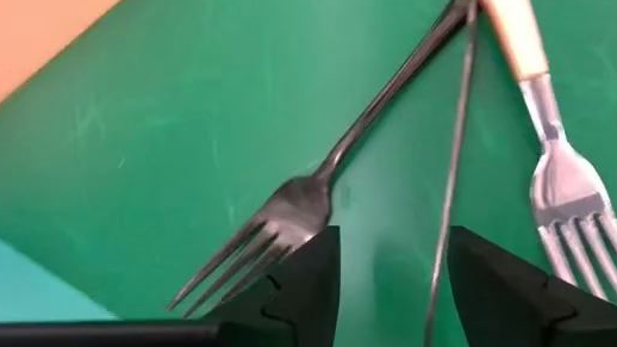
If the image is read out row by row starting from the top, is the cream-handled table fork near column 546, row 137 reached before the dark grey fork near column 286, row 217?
Yes.
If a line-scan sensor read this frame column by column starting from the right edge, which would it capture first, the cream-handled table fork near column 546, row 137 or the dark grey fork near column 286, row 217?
The cream-handled table fork.
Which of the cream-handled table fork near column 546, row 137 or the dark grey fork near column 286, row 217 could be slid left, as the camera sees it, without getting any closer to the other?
The dark grey fork.
